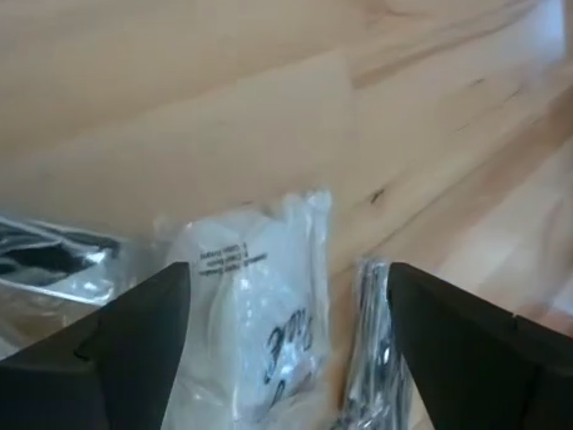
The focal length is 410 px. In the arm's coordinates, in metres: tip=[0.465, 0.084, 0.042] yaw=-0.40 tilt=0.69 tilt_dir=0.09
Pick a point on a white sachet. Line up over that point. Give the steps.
White sachet: pixel (257, 305)
Where the gripper would land: (254, 268)
Gap right in the picture ≈ 0.001 m
Gap up in the picture ≈ -0.012 m
Picture right, in the arm's axes = (cos(yaw), sin(yaw)) = (cos(-0.40), sin(-0.40)) = (0.921, -0.389)
Picture up, in the arm's axes = (-sin(yaw), cos(yaw)) = (0.389, 0.921)
Move = gap right × picture right + gap up × picture up = 0.001 × (0.921, -0.389) + (-0.012) × (0.389, 0.921) = (-0.004, -0.011) m
Goal = tip + move = (0.465, 0.084) + (-0.004, -0.011) = (0.461, 0.073) m
Length of the move = √((-0.004)² + (-0.011)²) = 0.012 m
Lined up before moving (within 0.02 m)? 0.012 < 0.02, so yes
